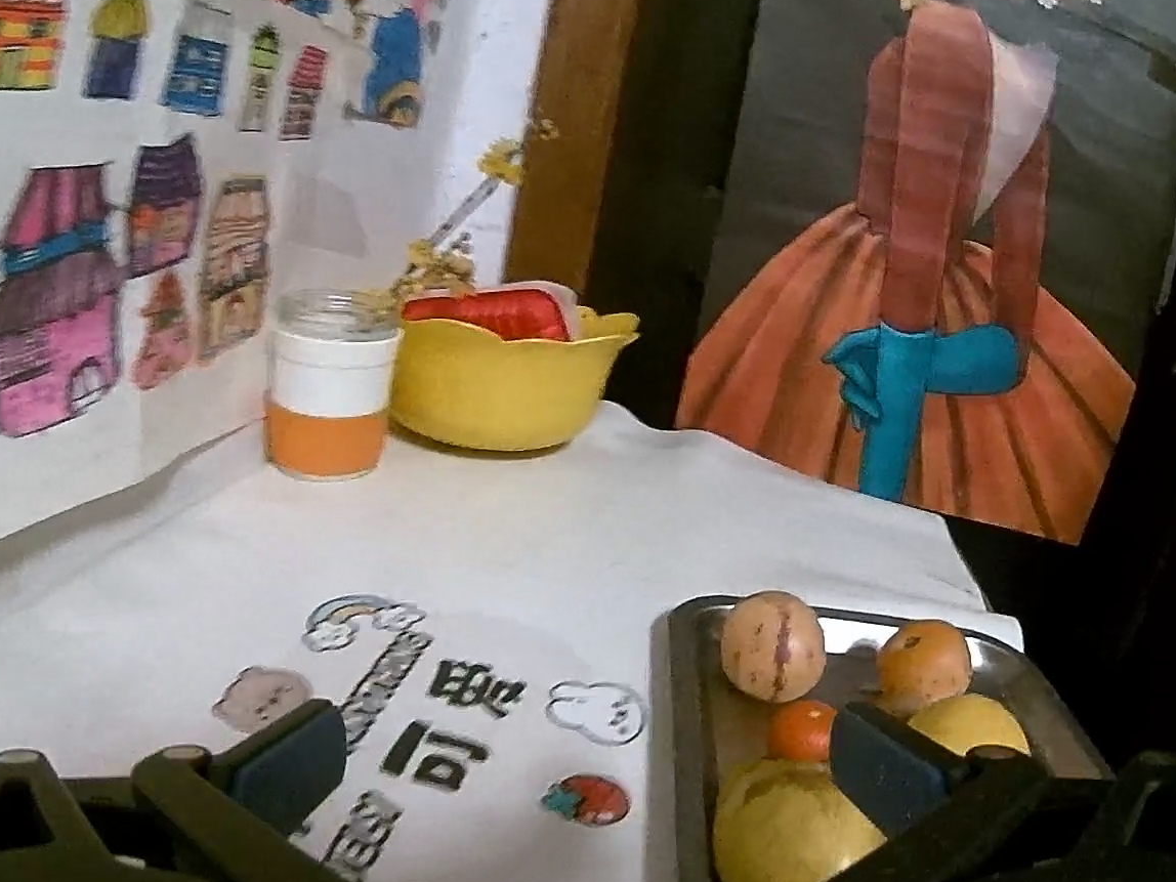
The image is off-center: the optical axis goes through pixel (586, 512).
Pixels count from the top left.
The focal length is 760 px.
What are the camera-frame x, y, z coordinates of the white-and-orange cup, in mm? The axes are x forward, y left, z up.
(419, 149, 101)
